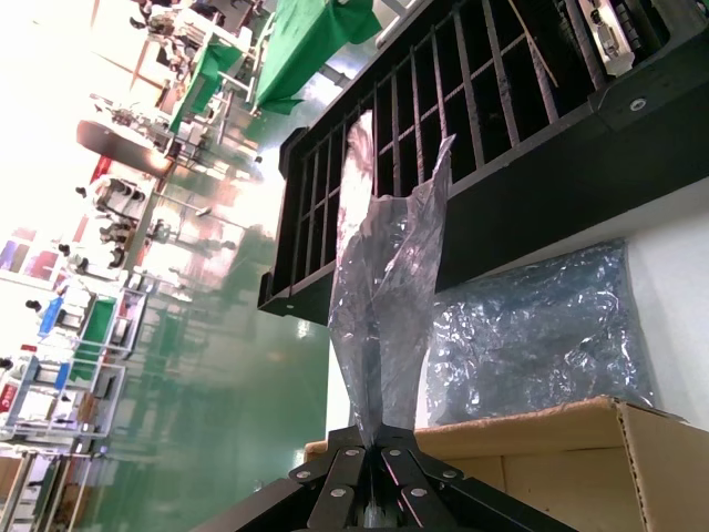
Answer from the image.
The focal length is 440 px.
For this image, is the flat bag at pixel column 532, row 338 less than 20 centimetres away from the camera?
no

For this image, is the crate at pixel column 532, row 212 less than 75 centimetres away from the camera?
yes

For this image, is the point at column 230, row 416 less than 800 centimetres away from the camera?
yes

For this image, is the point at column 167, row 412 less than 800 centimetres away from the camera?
yes

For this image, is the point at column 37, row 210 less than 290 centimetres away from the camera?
no

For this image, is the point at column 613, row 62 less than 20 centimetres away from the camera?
no

